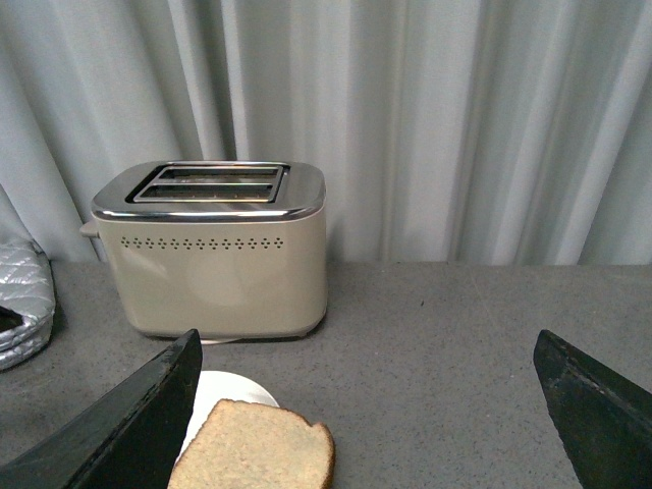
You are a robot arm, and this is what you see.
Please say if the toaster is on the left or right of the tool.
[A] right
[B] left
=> [B] left
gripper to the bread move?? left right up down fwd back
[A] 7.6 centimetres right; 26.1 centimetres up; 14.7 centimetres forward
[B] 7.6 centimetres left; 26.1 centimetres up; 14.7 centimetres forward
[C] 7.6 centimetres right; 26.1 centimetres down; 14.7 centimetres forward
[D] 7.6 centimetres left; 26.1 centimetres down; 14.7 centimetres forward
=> [D] 7.6 centimetres left; 26.1 centimetres down; 14.7 centimetres forward
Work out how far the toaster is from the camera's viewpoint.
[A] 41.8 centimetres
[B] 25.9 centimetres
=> [A] 41.8 centimetres
